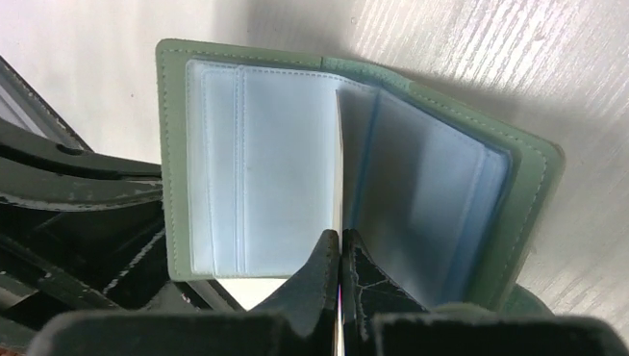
How far from the camera would you say point (x=474, y=246) is?
A) 41.4cm B) 27.4cm C) 18.2cm D) 12.0cm
Answer: D) 12.0cm
What's the camera depth reading for point (x=124, y=145)?
A) 132.9cm B) 63.2cm C) 30.1cm
Answer: C) 30.1cm
What is the depth value of point (x=26, y=235)?
A) 66.4cm B) 31.1cm C) 141.9cm D) 14.5cm
Answer: D) 14.5cm
Depth comparison between point (x=56, y=72) and point (x=281, y=234): which is farther?
A) point (x=56, y=72) B) point (x=281, y=234)
Answer: A) point (x=56, y=72)
how far away is point (x=527, y=279) from the camera in this shot
A) 32.6cm B) 9.0cm C) 21.2cm D) 13.8cm
Answer: D) 13.8cm
